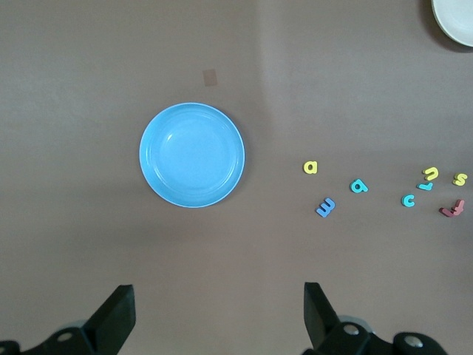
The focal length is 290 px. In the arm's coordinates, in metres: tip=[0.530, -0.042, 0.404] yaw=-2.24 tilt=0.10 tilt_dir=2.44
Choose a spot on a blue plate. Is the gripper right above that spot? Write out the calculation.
Blue plate: pixel (191, 147)
Where the gripper would land: (234, 175)
Error right in the picture: about -0.082 m
Error up in the picture: about 0.054 m
Picture right, in the arm's axes = (cos(yaw), sin(yaw)) = (cos(-2.24), sin(-2.24)) = (-0.620, -0.784)
Picture up, in the arm's axes = (-sin(yaw), cos(yaw)) = (0.784, -0.620)
Move = error right * picture right + error up * picture up = -0.082 * (-0.620, -0.784) + 0.054 * (0.784, -0.620) = (0.093, 0.031) m
Target = tip + move = (0.530, -0.042) + (0.093, 0.031) = (0.623, -0.011) m
Length of the move = sqrt(0.093^2 + 0.031^2) = 0.098 m
Lined up (within 0.02 m)? 0.098 >= 0.02, so no
